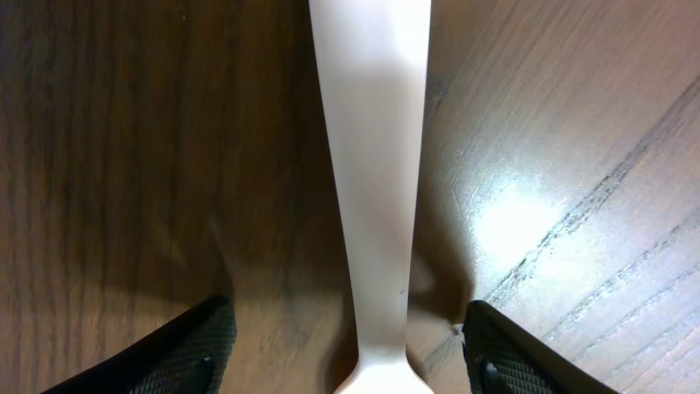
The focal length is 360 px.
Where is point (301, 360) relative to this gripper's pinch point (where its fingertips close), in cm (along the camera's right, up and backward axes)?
(-1.3, -1.4, -0.9)

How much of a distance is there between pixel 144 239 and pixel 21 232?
31 millimetres

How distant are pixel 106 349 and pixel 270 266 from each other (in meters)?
0.06

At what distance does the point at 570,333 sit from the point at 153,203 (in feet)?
0.38

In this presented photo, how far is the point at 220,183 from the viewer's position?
0.08 meters

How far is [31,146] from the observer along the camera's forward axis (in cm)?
7.9

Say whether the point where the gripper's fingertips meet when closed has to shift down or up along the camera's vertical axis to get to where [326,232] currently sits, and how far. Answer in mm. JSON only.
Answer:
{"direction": "up", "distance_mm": 26}

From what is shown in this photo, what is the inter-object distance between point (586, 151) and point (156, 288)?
0.11 m

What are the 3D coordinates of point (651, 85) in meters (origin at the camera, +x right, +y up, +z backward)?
(0.062, 0.022, -0.071)

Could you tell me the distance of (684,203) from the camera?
0.08 metres

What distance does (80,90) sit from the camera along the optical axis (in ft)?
0.24

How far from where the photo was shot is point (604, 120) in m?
0.07

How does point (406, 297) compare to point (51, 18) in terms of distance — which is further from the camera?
point (406, 297)

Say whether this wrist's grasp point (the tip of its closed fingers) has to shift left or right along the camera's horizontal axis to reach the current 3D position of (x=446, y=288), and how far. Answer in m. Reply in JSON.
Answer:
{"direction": "right", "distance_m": 0.026}

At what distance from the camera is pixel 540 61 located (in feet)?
0.23

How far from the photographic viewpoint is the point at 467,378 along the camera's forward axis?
10.5 centimetres

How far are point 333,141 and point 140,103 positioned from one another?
0.04 meters

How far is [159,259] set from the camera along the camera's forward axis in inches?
3.58

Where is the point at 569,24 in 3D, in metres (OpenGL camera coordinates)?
(0.043, 0.033, -0.067)

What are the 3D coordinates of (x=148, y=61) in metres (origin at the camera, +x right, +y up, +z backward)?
(-0.041, 0.027, -0.072)

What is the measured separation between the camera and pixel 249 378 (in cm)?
10.7

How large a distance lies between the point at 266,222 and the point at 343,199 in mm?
20

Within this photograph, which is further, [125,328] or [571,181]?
[125,328]

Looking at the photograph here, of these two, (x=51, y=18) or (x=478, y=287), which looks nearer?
(x=51, y=18)

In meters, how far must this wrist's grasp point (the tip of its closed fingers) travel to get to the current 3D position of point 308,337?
0.01
